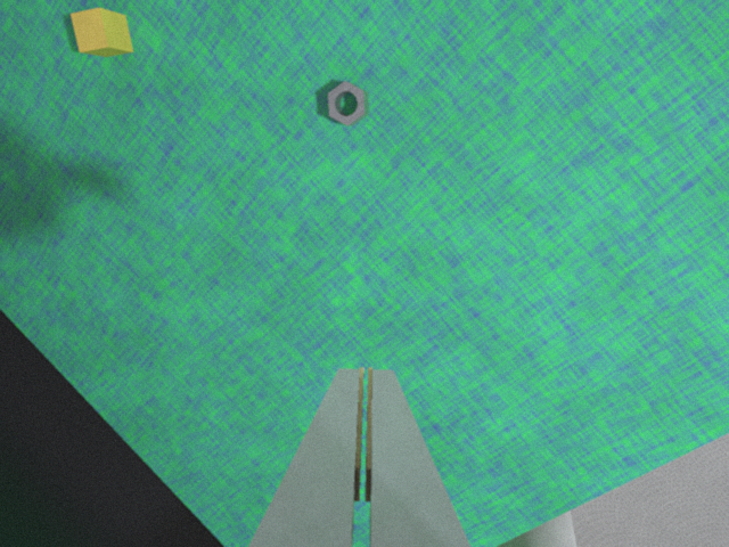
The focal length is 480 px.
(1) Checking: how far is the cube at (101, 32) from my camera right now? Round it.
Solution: It's roughly 0.35 m from the lens.
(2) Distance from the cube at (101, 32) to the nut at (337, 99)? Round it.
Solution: About 0.18 m, straight-line.
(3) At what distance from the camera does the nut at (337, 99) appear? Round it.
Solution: Roughly 0.34 m from the viewpoint.
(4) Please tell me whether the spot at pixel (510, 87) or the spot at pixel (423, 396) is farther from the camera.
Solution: I'd go with the spot at pixel (423, 396).
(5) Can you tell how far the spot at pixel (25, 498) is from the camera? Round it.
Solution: Around 0.50 m.
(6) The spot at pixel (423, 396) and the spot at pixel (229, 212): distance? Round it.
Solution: It's about 0.22 m.
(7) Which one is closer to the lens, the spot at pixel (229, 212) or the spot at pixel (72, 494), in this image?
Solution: The spot at pixel (229, 212) is nearer the lens.
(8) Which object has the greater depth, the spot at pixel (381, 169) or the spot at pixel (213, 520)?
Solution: Farther: the spot at pixel (213, 520)
